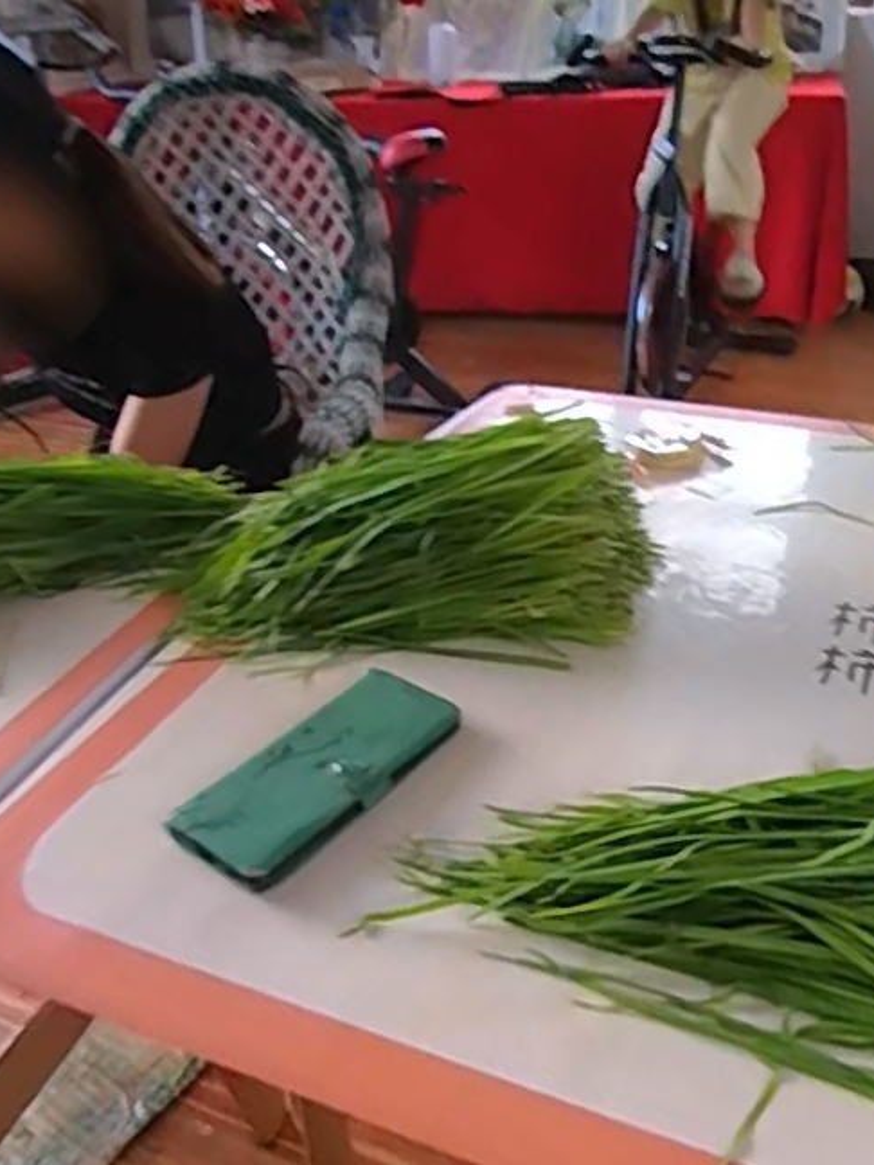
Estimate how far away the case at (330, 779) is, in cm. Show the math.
Edge pixels: (207, 863), (426, 690)
True size ≈ 15.9 cm
Size in pixels = sqrt((426 - 207)^2 + (863 - 690)^2) = 279 px
Focal length ≈ 1030 px
Distance from the camera = focal length * true size / size in pixels = 1030 * 15.9 / 279 = 58.7 cm
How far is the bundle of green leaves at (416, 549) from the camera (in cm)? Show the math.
Edge pixels: (182, 592), (653, 577)
True size ≈ 33.1 cm
Size in pixels = sqrt((653 - 182)^2 + (592 - 577)^2) = 471 px
Distance from the camera = focal length * true size / size in pixels = 1030 * 33.1 / 471 = 72.4 cm
